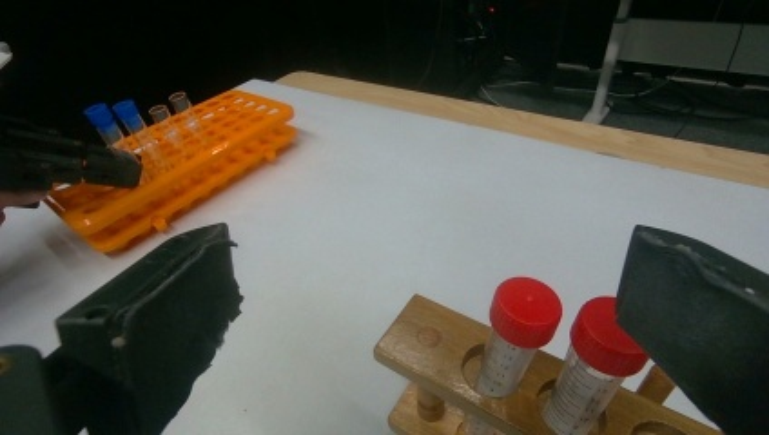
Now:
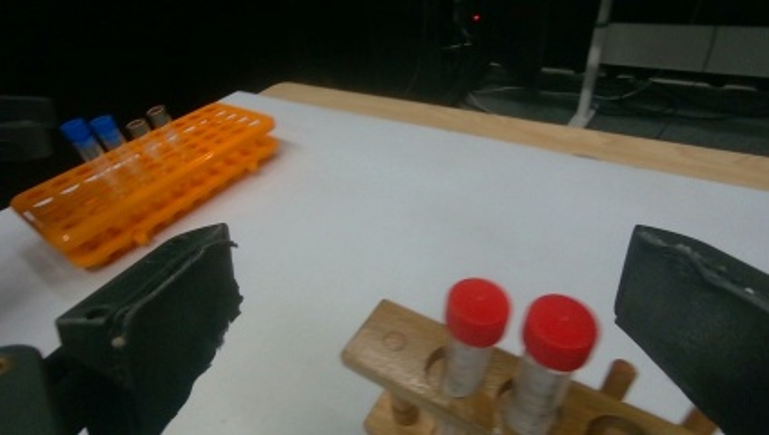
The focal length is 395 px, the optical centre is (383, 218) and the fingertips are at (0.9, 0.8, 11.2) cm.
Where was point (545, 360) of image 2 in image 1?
[596, 364]
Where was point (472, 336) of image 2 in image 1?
[520, 336]
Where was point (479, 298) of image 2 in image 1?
[529, 297]
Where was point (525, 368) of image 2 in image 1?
[568, 371]
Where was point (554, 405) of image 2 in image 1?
[598, 409]
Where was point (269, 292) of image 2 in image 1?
[287, 282]
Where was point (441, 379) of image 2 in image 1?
[477, 378]
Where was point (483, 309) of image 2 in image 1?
[533, 308]
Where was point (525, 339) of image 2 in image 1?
[572, 341]
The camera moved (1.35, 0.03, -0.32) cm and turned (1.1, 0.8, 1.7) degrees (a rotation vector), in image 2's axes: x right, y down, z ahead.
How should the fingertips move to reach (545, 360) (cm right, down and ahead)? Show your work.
Same point in image 1: (596, 364)
Lens distortion: small
Without the rotation = (596, 364) rotated by (-1.1, -0.8, -1.7) degrees = (595, 365)
Parallax in x = 595 - 545 = 50 px
Pixels from centre = 595 - 383 = 212 px
Depth = (focal length × move right - pixels from centre × move ahead) / parallax = (395 × 1.35 - 212 × (-0.32)) / 50 = (533.25 - (-67.84)) / 50 = 601.09 / 50 = 12.0 cm
Right of the camera = (x - centre x) × depth / focal length = (545 - 383) × 12.0 / 395 = 4.9 cm
Down from the camera = (y - centre y) × depth / focal length = (360 - 218) × 12.0 / 395 = 4.3 cm
From the fingertips = (right, down, depth) - fingertips = (4.9, 4.3, 12.0) - (0.9, 0.8, 11.2) = (4.0, 3.5, 0.8) cm
Would closing now pinch that exact spot? no
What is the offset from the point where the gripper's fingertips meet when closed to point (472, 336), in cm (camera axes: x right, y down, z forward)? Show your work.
Same point in image 1: (520, 336)
Lens distortion: small
Without the rotation = (520, 336) rotated by (-1.1, -0.8, -1.7) degrees = (518, 340)
Parallax in x = 518 - 472 = 46 px
Pixels from centre = 518 - 383 = 135 px
Depth = (focal length × move right - pixels from centre × move ahead) / parallax = (395 × 1.35 - 135 × (-0.32)) / 46 = (533.25 - (-43.2)) / 46 = 576.45 / 46 = 12.5 cm
Right of the camera = (x - centre x) × depth / focal length = (472 - 383) × 12.5 / 395 = 2.8 cm
Down from the camera = (y - centre y) × depth / focal length = (336 - 218) × 12.5 / 395 = 3.7 cm
From the fingertips = (right, down, depth) - fingertips = (2.8, 3.7, 12.5) - (0.9, 0.8, 11.2) = (1.9, 2.9, 1.3) cm
Would closing now pinch that exact spot? no
